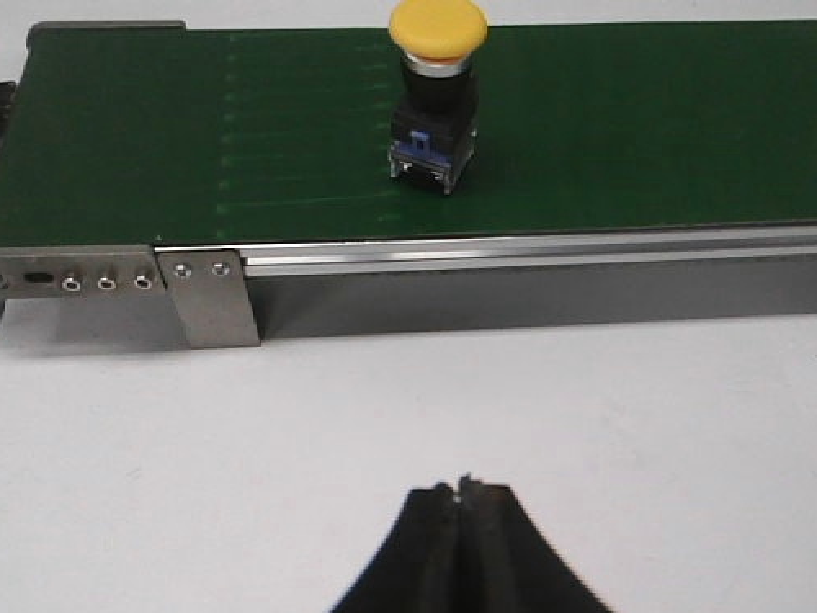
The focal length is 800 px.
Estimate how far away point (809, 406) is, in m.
0.389
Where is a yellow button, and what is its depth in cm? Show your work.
Position in the image: (428, 28)
Endpoints: (389, 30), (486, 30)
Size in the image = 486 − 389 = 97 px
Real size ≈ 3.7 cm
Depth = focal length × real size ÷ size in the image = 800 × 3.7 ÷ 97 = 30.5 cm
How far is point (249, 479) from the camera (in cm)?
35.4
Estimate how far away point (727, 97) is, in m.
0.405
